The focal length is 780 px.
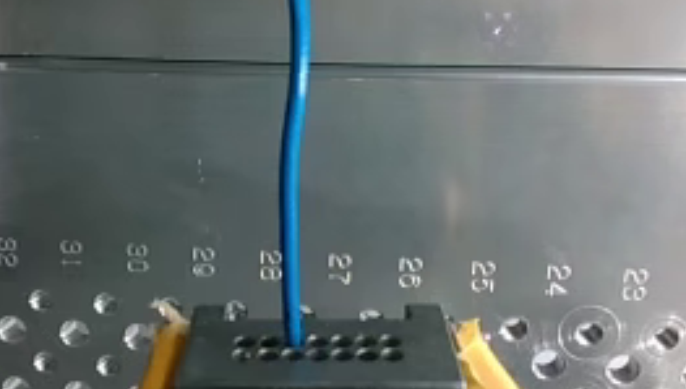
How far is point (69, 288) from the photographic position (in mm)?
231

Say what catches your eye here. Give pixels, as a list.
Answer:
- blue cable (296, 103)

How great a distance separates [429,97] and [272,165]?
0.152 feet

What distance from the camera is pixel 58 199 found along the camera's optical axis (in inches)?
8.87

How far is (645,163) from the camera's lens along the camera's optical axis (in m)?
0.210

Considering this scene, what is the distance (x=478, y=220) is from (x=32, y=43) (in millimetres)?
132

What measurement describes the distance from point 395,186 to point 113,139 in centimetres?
8.0

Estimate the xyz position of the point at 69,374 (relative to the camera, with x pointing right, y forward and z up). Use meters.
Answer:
(-0.085, 0.237, -0.056)

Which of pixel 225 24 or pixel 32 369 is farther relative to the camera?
pixel 32 369

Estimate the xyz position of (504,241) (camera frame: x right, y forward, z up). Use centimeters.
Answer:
(4.4, 21.8, -1.3)

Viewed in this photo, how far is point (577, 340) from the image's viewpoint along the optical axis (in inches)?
8.73

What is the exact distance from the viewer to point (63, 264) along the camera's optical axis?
0.229 metres

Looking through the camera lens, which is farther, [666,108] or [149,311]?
[149,311]

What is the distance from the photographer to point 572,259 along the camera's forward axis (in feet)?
0.713

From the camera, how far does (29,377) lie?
0.238 metres

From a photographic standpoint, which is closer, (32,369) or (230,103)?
(230,103)

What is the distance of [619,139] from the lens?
21.0 centimetres

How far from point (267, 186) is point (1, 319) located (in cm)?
9.4
